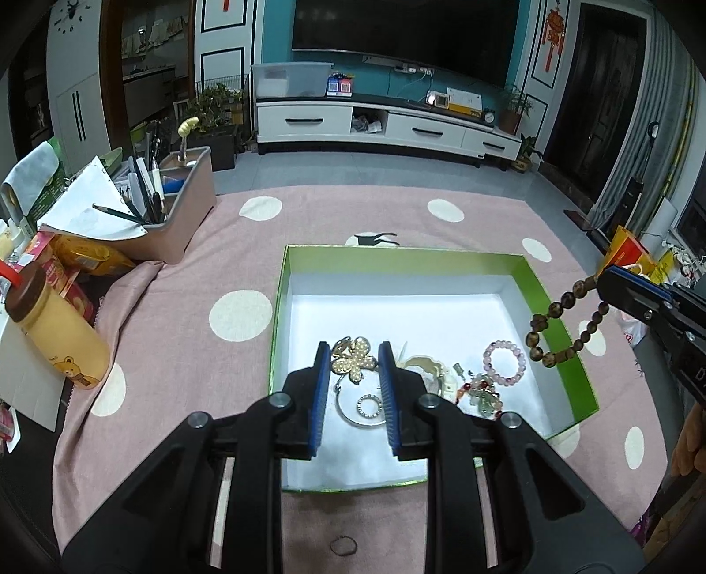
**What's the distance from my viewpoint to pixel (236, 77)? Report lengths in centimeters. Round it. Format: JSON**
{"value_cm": 135}

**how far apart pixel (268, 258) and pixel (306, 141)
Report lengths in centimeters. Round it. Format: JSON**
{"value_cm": 152}

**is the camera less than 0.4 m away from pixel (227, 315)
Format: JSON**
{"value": true}

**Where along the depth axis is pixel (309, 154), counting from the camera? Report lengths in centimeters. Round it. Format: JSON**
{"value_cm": 163}

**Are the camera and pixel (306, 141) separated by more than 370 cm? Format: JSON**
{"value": false}

